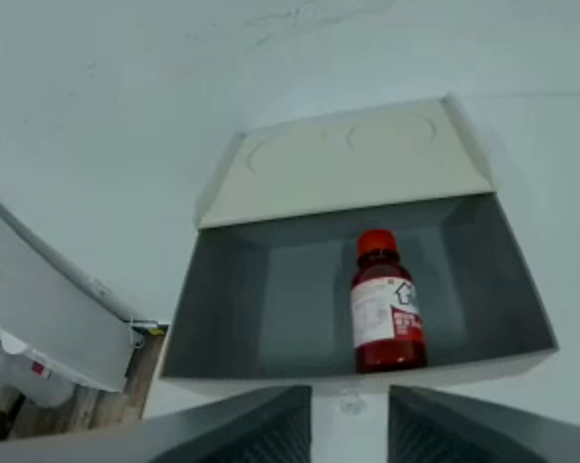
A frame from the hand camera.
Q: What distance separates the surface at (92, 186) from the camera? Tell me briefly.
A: Roughly 63.0 centimetres.
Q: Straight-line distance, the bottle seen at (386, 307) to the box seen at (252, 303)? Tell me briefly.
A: Close to 12.0 centimetres.
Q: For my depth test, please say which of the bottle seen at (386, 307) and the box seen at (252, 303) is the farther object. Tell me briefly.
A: The box sits farther back.
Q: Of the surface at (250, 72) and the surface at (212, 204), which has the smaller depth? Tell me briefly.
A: Going with the surface at (212, 204).
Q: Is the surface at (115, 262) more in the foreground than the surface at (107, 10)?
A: Nope
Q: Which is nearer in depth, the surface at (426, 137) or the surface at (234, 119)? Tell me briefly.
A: The surface at (426, 137) is in front.
